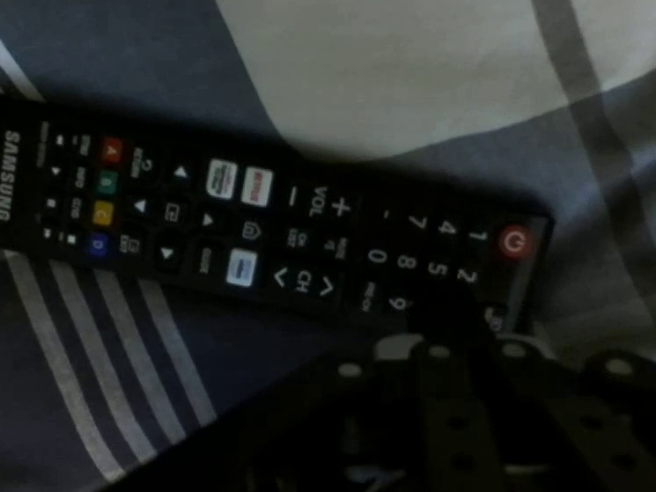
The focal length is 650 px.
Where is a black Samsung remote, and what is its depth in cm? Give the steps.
Position in the image: (141, 198)
Endpoints: (238, 296), (269, 147)
Size in pixels = √((269 − 238)² + (296 − 147)²) = 152 px
True size ≈ 4.3 cm
Distance from the camera = focal length × true size / size in pixels = 650 × 4.3 / 152 = 18.4 cm
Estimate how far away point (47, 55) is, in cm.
17.7
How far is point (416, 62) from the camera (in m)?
0.168
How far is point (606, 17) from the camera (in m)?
0.164
